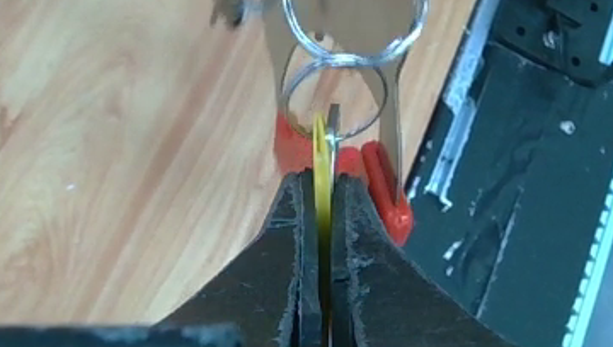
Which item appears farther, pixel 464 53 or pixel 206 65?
pixel 464 53

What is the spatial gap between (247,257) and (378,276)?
0.019m

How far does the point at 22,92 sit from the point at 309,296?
31.9 cm

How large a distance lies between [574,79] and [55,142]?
0.989 ft

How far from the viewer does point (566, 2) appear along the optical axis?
17.45 inches

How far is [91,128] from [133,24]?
0.060 meters

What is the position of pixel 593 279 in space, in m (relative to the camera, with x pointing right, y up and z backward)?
(0.169, -0.062, -0.434)

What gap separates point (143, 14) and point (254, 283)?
32.2 centimetres

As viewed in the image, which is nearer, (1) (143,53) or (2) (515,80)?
(1) (143,53)

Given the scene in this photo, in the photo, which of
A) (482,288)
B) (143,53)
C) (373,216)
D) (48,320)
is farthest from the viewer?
(482,288)

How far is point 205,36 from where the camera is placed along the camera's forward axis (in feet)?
1.306

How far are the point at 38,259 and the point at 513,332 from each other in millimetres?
255

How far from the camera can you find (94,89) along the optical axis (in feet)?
1.250

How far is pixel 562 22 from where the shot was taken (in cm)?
44.0

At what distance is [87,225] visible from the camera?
1.225 feet

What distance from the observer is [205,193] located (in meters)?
0.389

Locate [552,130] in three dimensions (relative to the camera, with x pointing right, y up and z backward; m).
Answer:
(0.148, 0.026, -0.439)

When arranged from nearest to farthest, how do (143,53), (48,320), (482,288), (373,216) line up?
1. (373,216)
2. (48,320)
3. (143,53)
4. (482,288)

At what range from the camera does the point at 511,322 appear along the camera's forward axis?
418 millimetres

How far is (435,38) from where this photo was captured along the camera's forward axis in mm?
432

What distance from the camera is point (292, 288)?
3.69 inches

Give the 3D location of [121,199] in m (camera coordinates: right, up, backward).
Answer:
(-0.093, -0.013, -0.378)

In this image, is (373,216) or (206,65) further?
(206,65)
